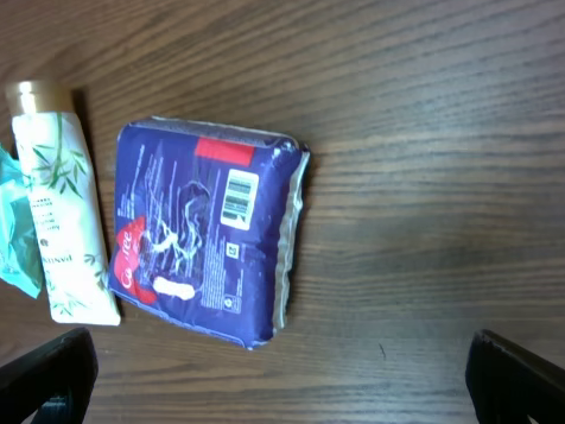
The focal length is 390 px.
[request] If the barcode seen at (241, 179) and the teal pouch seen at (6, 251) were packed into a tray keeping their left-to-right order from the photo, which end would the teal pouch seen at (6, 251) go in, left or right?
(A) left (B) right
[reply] (A)
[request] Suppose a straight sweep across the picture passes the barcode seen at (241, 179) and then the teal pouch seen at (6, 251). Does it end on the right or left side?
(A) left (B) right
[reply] (A)
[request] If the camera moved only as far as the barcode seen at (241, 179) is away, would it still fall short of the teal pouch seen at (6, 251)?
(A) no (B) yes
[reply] (B)
